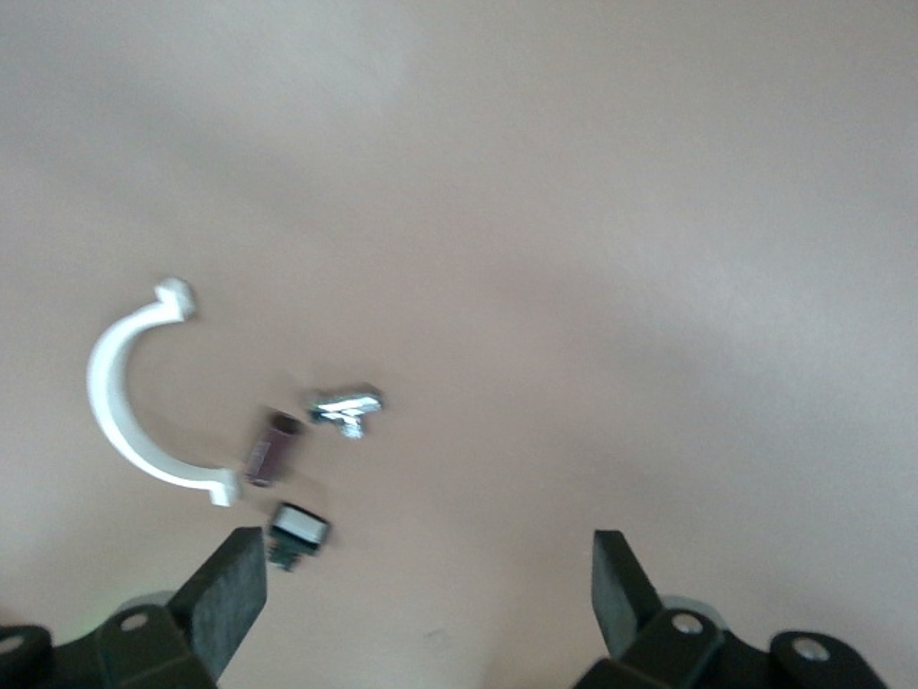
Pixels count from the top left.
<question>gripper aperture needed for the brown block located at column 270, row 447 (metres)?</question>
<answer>0.030 metres</answer>
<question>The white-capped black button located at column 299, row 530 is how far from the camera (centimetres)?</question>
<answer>49.3 centimetres</answer>
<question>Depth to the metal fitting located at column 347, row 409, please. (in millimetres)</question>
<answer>463 millimetres</answer>
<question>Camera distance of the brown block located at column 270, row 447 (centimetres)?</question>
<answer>46.7 centimetres</answer>
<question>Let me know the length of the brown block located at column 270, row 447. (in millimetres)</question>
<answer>65 millimetres</answer>
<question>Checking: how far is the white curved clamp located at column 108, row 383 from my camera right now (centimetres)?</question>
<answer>46.5 centimetres</answer>
